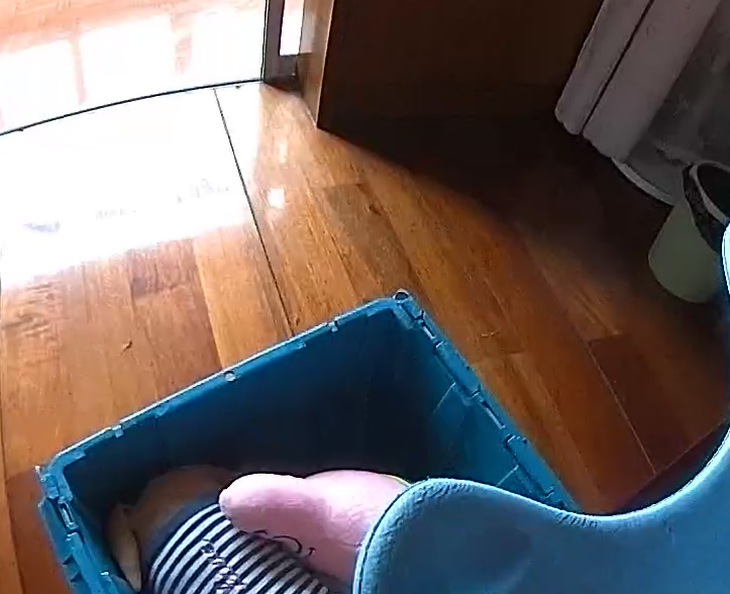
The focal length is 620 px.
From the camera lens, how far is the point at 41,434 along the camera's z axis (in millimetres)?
820

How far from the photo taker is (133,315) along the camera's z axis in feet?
3.19

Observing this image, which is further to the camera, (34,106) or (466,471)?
(34,106)

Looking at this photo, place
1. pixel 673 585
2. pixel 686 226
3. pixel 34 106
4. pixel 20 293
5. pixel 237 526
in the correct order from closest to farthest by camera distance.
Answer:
pixel 673 585 < pixel 237 526 < pixel 20 293 < pixel 686 226 < pixel 34 106

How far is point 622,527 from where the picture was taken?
0.15 m

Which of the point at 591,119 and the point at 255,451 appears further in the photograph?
the point at 591,119

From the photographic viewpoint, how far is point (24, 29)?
162.0 cm

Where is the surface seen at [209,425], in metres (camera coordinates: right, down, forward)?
(-0.154, 0.121, 0.590)

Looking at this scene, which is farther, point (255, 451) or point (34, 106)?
point (34, 106)

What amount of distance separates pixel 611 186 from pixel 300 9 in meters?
0.84

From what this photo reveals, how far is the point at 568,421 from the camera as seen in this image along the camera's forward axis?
95.0cm

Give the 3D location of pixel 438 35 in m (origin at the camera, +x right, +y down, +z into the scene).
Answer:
(0.140, -0.563, 1.234)

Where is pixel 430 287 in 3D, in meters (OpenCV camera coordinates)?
(0.114, -0.018, 1.087)

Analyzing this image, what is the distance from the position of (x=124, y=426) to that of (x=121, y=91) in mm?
1126

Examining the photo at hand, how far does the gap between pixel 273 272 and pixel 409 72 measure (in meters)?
0.56

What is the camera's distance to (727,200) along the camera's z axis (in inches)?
44.02

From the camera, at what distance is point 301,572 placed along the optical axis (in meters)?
0.52

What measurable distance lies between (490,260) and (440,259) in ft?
0.32

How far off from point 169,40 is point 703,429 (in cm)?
159.7

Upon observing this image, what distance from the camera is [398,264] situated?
1.11 metres

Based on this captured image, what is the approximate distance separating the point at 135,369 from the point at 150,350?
0.04 m

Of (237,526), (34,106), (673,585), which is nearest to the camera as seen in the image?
(673,585)

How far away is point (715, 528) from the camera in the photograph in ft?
0.51
